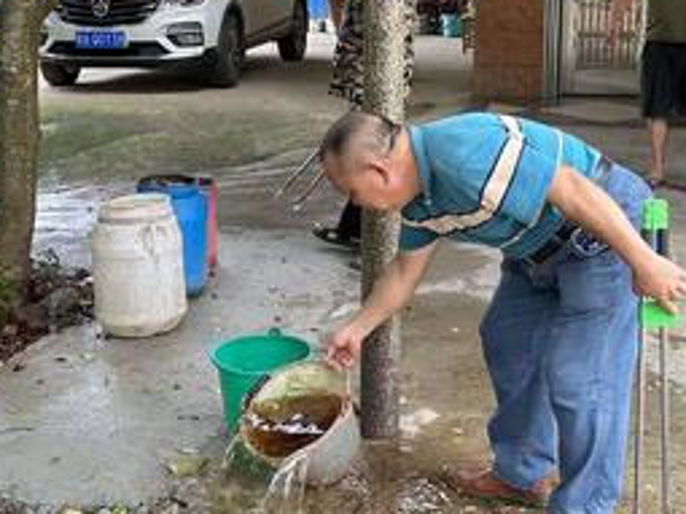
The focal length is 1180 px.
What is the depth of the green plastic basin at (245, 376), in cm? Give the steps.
Edges: (309, 343), (225, 427)
Actual size ≈ 34.5 cm
Apparent size = sqrt((309 - 225)^2 + (427 - 343)^2) = 119 px
Depth = focal length * actual size / apparent size = 1180 * 34.5 / 119 = 342.1 cm
